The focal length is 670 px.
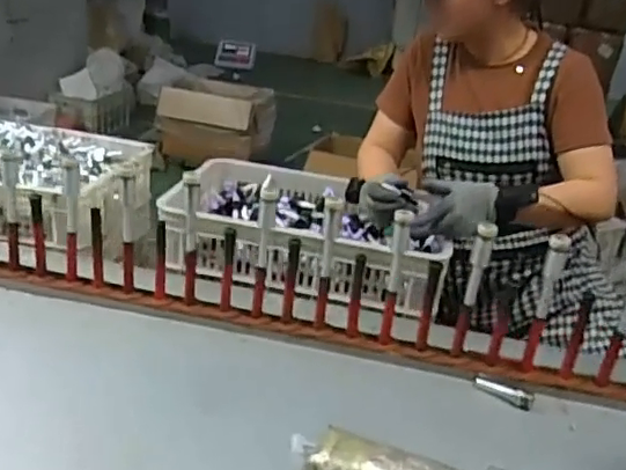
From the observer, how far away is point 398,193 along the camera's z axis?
3.802 feet

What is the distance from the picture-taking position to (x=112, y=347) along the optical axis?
960mm

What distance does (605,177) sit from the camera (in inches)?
47.68

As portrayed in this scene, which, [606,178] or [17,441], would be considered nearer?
[17,441]

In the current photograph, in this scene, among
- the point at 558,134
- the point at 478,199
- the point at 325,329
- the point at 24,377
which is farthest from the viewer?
the point at 558,134

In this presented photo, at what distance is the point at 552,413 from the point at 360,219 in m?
0.561

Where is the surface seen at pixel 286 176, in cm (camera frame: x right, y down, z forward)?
(-5.7, -12.6, 145.0)

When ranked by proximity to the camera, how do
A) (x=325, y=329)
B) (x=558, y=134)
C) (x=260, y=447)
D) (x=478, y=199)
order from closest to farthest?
(x=260, y=447)
(x=325, y=329)
(x=478, y=199)
(x=558, y=134)

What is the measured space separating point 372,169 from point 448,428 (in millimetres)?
635

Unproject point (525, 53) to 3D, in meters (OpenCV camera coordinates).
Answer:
(0.407, -0.346, 1.298)

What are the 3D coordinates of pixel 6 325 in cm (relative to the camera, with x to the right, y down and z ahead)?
(-45.3, 13.4, 98.6)

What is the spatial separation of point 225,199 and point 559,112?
2.234ft

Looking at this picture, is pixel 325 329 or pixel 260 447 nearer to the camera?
pixel 260 447

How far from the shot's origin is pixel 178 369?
91.3 centimetres

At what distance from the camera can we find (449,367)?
1.000 meters

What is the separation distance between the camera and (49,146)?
1.372 meters

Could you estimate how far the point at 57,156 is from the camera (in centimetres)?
135.1

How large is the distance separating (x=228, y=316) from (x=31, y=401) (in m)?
0.304

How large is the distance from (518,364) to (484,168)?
41.4 cm

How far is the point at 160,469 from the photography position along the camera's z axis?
2.580ft

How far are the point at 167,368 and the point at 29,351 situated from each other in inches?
8.09

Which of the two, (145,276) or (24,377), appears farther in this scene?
(145,276)

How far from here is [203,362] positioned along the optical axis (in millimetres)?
913
